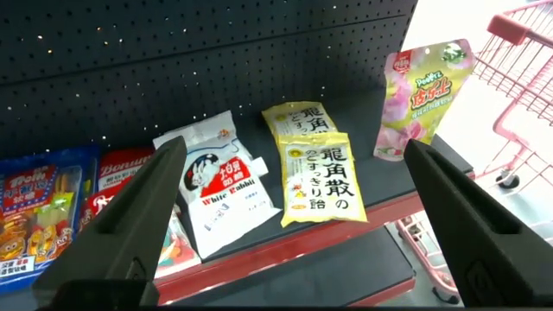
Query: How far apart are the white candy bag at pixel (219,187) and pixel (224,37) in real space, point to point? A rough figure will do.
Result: 249 millimetres
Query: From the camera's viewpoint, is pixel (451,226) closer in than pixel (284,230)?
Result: yes
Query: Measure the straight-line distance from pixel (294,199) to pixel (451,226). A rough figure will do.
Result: 348 millimetres
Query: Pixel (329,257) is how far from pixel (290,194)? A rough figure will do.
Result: 423 millimetres
